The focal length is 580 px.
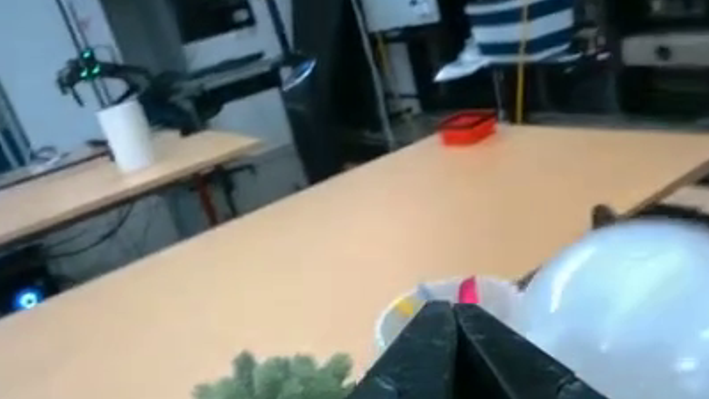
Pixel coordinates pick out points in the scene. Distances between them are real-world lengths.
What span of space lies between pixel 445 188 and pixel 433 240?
0.251m

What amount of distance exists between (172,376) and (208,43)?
2944mm

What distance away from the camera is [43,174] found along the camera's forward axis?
2.610 metres

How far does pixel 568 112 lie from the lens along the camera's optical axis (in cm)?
238.2

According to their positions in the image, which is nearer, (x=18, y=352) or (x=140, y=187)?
(x=18, y=352)

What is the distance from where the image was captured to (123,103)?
2283 mm

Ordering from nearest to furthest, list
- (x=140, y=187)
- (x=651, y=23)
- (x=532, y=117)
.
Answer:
(x=651, y=23)
(x=140, y=187)
(x=532, y=117)

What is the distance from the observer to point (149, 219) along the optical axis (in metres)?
3.373

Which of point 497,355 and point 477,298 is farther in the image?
point 477,298

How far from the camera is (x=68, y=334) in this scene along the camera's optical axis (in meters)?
0.921

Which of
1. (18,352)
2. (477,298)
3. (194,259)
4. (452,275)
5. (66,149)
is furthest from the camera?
(66,149)

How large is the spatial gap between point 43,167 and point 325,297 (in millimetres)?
2260

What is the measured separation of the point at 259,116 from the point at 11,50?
59.95 inches

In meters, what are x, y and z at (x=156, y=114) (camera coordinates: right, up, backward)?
(-1.074, 0.460, -3.229)

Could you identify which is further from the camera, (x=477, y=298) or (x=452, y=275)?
(x=452, y=275)

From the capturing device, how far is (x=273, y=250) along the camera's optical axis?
1047 mm

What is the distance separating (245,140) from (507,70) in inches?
45.13

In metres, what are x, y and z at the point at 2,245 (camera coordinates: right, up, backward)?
(-1.065, -0.143, -1.792)

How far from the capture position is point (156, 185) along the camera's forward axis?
2050 mm

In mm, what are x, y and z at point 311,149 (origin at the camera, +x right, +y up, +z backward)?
(-144, 166, -1975)

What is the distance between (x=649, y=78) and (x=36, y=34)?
4172 mm

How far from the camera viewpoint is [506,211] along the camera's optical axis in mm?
949

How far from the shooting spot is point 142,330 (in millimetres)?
864
